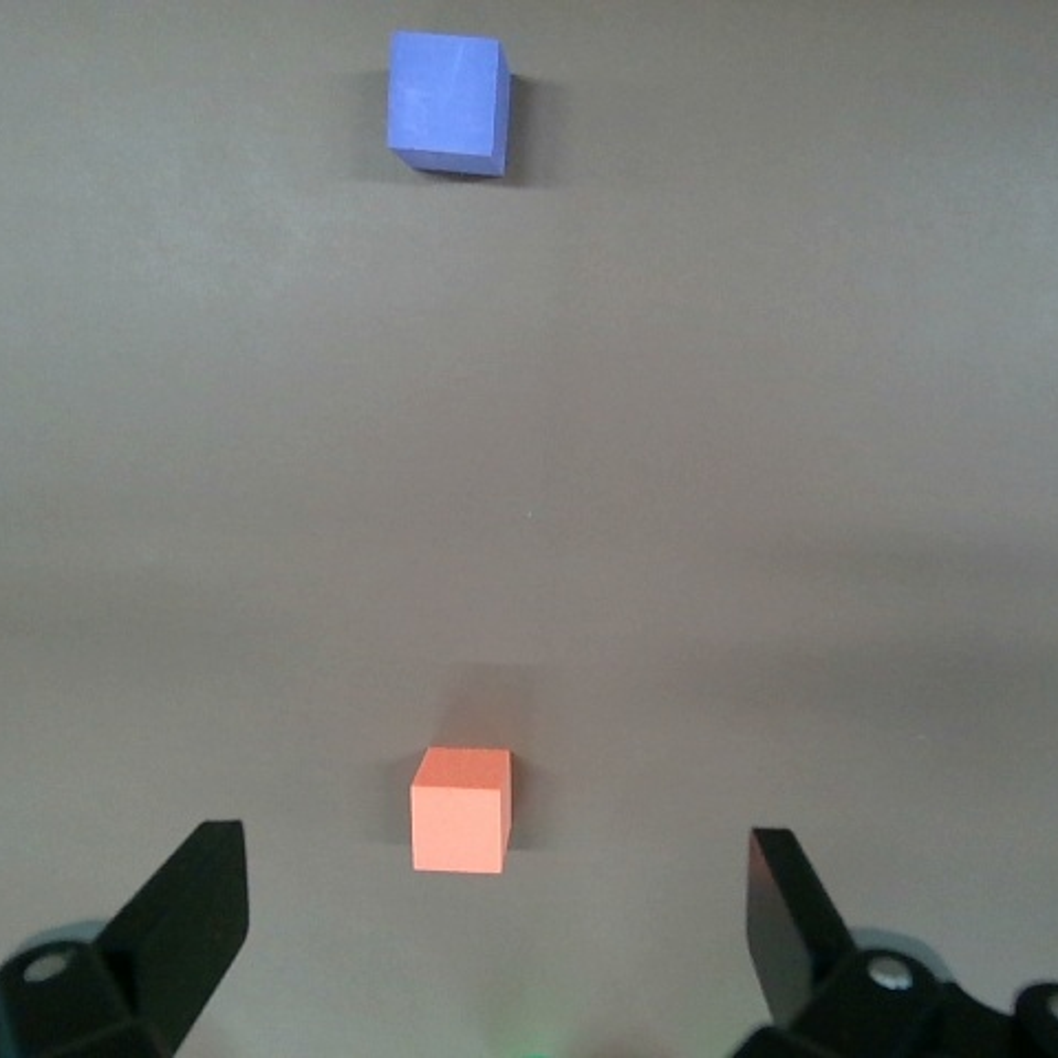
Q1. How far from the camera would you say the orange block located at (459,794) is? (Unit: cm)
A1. 57.3cm

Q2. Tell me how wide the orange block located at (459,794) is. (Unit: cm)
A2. 6.6cm

